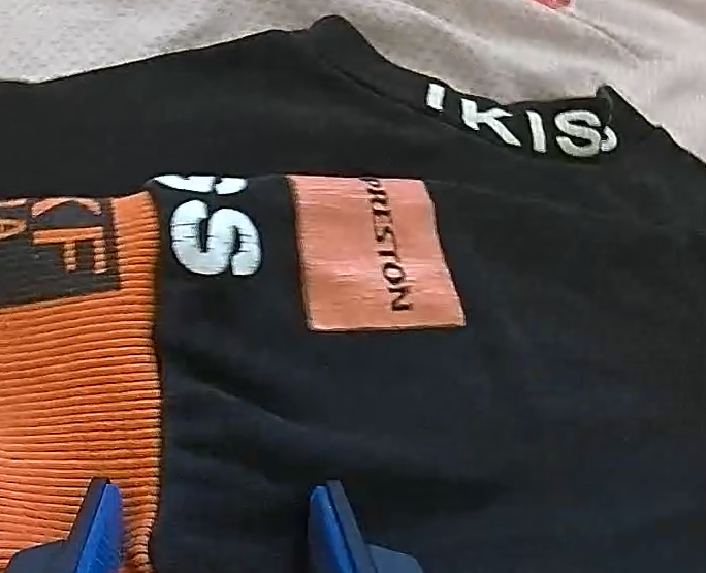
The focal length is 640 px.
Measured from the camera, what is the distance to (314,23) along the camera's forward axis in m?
0.229

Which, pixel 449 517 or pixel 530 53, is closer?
pixel 449 517

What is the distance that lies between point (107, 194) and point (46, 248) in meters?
0.031

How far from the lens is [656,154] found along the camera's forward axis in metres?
0.249

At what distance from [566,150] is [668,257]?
0.054 meters

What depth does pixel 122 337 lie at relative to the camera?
0.122 m

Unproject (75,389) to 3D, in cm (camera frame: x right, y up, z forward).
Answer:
(-5.4, -2.0, 11.4)

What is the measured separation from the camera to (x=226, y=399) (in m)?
0.127

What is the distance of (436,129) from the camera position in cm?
20.4

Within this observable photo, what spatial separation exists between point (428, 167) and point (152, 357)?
10.8cm

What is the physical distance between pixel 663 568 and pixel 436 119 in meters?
0.152

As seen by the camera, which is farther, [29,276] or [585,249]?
[585,249]

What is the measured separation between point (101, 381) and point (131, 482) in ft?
0.070

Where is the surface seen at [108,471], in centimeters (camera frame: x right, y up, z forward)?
(-4.5, -3.5, 10.9)

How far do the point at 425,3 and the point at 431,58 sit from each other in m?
0.048

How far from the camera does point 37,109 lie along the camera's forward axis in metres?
0.163

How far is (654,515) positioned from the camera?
148mm

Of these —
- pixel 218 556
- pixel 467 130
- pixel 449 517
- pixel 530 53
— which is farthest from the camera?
pixel 530 53

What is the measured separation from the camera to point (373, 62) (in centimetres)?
21.6

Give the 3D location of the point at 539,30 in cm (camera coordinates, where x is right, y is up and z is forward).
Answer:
(9.7, 12.5, 28.8)

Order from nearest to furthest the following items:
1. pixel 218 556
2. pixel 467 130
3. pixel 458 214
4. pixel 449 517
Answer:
pixel 218 556, pixel 449 517, pixel 458 214, pixel 467 130

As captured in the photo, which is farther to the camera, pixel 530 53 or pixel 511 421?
pixel 530 53

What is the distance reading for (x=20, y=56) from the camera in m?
0.189
